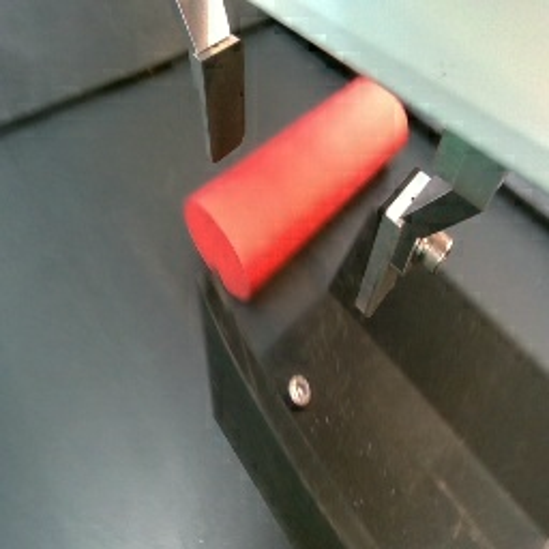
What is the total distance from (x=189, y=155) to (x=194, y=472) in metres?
0.158

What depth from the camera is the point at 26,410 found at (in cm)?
14.6

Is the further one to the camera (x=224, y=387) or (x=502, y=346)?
(x=502, y=346)

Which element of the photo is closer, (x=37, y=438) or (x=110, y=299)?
(x=37, y=438)

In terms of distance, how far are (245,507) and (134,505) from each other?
4.4 centimetres

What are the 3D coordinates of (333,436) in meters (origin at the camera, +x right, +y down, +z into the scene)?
(0.028, 0.052, 0.144)

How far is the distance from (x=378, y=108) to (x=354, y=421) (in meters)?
0.148

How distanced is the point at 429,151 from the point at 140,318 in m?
0.228

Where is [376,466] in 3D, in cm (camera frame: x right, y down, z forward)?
(4.5, 6.0, 14.0)

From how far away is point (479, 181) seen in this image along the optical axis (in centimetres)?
8.7

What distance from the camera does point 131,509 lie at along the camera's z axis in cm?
13.2

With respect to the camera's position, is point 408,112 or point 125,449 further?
point 408,112

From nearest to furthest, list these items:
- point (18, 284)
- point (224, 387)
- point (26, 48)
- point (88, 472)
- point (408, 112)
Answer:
point (224, 387), point (88, 472), point (18, 284), point (26, 48), point (408, 112)

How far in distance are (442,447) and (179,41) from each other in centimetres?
28.8

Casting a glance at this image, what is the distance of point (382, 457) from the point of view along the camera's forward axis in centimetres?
14.1

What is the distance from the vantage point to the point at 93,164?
222mm

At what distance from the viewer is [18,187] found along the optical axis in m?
0.206

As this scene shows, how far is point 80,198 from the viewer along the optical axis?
0.206 metres

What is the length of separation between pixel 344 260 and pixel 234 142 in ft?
0.234

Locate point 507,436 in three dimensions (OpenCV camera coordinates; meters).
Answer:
(0.100, 0.050, 0.139)

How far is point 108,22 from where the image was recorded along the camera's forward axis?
251 mm

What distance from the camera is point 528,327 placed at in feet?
0.615

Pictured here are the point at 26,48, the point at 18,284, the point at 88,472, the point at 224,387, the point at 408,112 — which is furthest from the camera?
the point at 408,112
